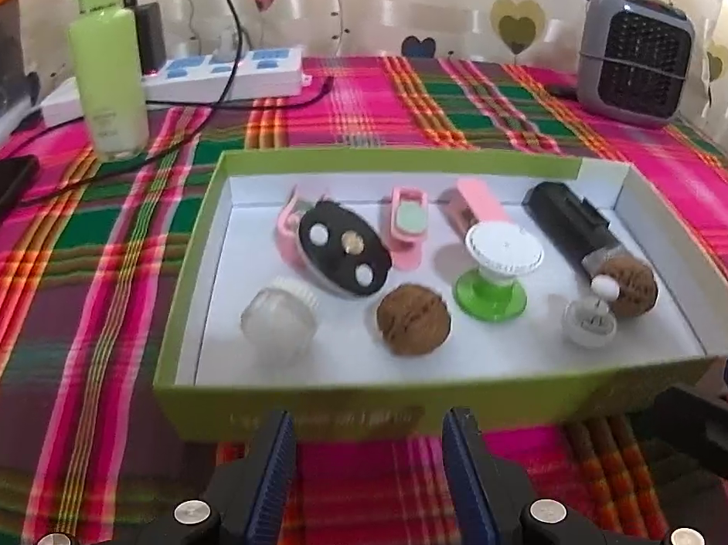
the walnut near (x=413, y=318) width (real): 2.9 centimeters.
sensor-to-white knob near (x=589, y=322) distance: 18.6 centimeters.
